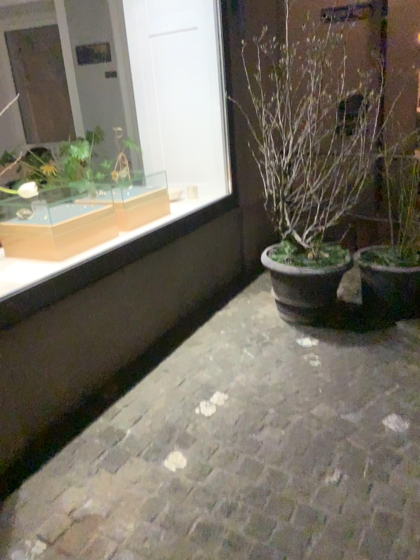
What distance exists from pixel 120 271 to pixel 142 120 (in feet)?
5.83

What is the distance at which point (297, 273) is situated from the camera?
8.75ft

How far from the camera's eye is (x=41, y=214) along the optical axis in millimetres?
2229

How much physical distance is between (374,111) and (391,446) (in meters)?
1.81

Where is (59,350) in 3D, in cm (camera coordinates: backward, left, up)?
(-209, 67, -34)

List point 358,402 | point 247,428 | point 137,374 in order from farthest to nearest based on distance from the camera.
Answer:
point 137,374 > point 358,402 > point 247,428

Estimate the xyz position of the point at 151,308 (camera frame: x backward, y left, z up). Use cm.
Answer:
(-273, 34, -20)

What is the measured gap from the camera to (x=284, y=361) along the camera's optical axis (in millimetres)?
2557

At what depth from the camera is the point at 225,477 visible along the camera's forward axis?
1.78 metres

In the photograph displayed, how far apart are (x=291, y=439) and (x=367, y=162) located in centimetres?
172

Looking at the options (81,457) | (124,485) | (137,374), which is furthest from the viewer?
(137,374)

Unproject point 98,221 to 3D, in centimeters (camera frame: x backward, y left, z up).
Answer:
(-260, 61, 29)

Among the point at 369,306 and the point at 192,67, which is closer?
the point at 369,306

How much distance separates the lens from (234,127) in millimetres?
3688

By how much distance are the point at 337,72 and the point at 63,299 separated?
1.71 metres

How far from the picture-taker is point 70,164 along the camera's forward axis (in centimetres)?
337

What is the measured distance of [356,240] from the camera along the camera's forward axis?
354 cm

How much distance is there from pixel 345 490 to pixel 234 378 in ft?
2.67

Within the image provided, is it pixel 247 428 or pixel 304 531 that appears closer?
pixel 304 531

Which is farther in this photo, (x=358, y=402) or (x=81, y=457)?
(x=358, y=402)

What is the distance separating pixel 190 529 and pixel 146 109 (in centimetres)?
307

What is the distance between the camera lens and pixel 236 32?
11.8 ft

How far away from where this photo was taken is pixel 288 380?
2371mm
